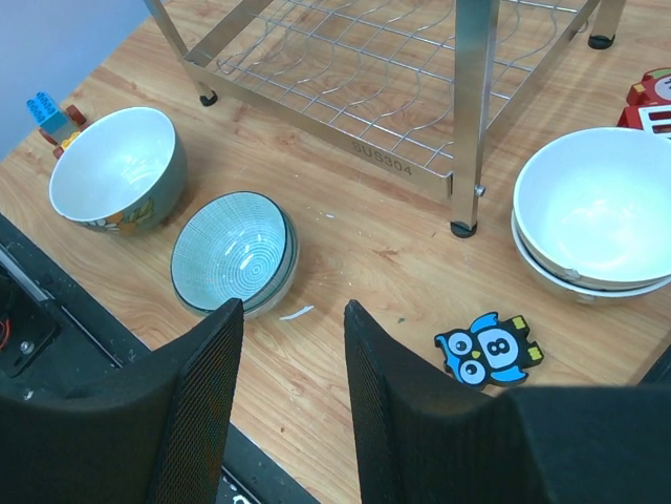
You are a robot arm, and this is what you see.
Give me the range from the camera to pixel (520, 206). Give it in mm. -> 323
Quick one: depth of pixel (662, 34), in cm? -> 46.9
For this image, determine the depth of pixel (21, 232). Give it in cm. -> 57.0
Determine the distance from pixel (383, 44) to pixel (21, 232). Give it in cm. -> 52.8
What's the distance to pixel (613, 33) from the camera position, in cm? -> 46.8
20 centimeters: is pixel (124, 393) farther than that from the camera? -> no
